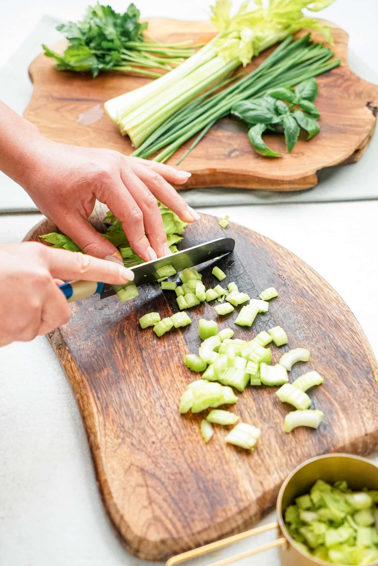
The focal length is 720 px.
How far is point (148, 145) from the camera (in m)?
0.988
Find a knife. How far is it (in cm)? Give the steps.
Position in the image: (151, 270)
Opposite edges: (66, 297), (234, 243)
Apparent size = √((234 − 66)² + (297 − 243)²) = 176 px
Real size ≈ 19.3 cm
Distance from the camera = focal length × real size ÷ apparent size = 720 × 19.3 ÷ 176 = 79.0 cm
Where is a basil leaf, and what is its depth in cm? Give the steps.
Position in the image: (291, 132)
Opposite edges: (289, 115), (289, 152)
Apparent size = 152 − 115 = 37 px
Real size ≈ 4.9 cm
Distance from the camera = focal length × real size ÷ apparent size = 720 × 4.9 ÷ 37 = 95.4 cm
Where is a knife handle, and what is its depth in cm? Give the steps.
Position in the image: (80, 290)
Opposite edges: (61, 290), (103, 286)
Apparent size = √((103 − 61)² + (290 − 286)²) = 42 px
Real size ≈ 4.1 cm
Distance from the camera = focal length × real size ÷ apparent size = 720 × 4.1 ÷ 42 = 70.3 cm
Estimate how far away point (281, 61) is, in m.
1.088
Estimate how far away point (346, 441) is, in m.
0.677
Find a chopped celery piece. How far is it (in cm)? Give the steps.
Position in the image: (302, 419)
Opposite edges: (284, 423), (322, 415)
Apparent size = √((322 − 284)² + (423 − 415)²) = 39 px
Real size ≈ 3.6 cm
Distance from the camera = focal length × real size ÷ apparent size = 720 × 3.6 ÷ 39 = 66.5 cm
